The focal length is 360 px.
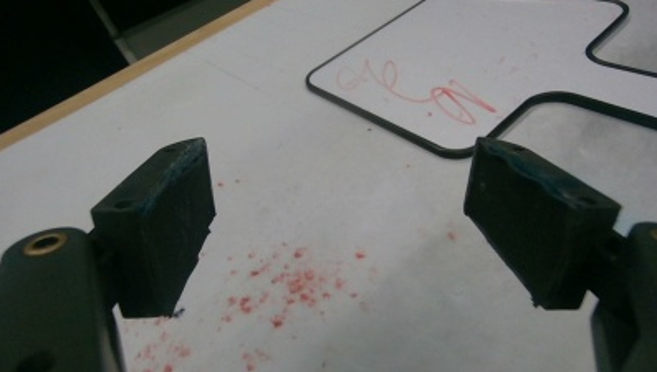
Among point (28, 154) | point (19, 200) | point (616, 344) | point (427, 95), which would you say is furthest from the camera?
point (28, 154)

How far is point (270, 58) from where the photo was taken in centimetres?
34.2

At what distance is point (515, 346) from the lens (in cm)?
13.8

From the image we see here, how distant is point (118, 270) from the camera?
0.234ft

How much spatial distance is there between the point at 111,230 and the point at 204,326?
116 millimetres

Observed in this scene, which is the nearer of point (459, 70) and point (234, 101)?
point (459, 70)

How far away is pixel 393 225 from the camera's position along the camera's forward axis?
0.612 ft

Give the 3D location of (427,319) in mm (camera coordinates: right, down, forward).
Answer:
(42, 56, 151)

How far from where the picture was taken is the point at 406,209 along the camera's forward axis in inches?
7.55

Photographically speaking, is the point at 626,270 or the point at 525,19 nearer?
the point at 626,270

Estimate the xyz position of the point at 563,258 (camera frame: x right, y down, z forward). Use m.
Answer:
(0.049, 0.015, 0.076)

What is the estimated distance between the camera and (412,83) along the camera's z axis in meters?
0.259

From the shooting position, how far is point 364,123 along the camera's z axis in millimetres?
247

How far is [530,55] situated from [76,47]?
1.639 m

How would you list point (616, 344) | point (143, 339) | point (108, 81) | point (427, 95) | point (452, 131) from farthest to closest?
point (108, 81)
point (427, 95)
point (452, 131)
point (143, 339)
point (616, 344)

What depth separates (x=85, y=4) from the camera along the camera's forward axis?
1.274 m

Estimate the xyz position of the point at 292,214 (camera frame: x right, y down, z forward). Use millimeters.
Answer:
(-21, 16, 205)

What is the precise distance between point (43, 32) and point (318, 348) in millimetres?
1674

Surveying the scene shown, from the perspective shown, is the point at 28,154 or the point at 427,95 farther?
the point at 28,154

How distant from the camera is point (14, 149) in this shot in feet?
1.062

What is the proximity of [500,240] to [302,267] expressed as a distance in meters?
0.107

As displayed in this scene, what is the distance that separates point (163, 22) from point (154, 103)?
54.70 inches

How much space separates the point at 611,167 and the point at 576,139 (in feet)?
0.078
